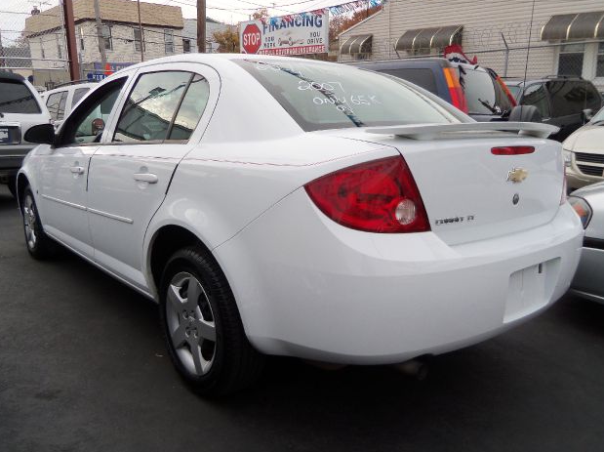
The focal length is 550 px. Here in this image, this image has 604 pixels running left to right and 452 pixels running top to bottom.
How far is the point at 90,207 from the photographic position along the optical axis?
11.3 feet

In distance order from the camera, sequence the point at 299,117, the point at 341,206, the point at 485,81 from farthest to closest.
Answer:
1. the point at 485,81
2. the point at 299,117
3. the point at 341,206

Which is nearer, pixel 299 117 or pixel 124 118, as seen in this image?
pixel 299 117

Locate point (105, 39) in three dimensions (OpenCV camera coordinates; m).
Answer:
(-14.25, -13.54, 39.73)

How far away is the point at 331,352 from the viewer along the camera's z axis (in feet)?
6.69

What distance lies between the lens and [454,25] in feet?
65.7

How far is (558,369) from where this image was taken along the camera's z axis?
9.58ft

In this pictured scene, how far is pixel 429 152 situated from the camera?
6.82ft

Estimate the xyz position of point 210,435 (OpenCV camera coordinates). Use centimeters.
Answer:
(-39, 90, 235)

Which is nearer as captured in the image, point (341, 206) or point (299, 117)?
point (341, 206)

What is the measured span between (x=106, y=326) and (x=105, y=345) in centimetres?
29

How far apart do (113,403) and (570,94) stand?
996 centimetres

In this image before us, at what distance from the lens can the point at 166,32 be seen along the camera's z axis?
42639 mm

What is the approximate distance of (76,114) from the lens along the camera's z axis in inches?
154

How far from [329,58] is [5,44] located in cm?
1545

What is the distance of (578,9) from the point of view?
56.0ft

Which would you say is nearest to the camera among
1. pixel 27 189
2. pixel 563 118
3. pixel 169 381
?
pixel 169 381

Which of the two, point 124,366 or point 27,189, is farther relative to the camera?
point 27,189

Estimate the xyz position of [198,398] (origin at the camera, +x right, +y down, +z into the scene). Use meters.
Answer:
(-0.50, 0.83, 2.63)

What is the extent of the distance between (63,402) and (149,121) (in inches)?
60.3

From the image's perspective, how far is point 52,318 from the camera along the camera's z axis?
3.65 metres

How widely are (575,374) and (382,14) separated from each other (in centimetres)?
2178

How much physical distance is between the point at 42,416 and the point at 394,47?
21.0 meters
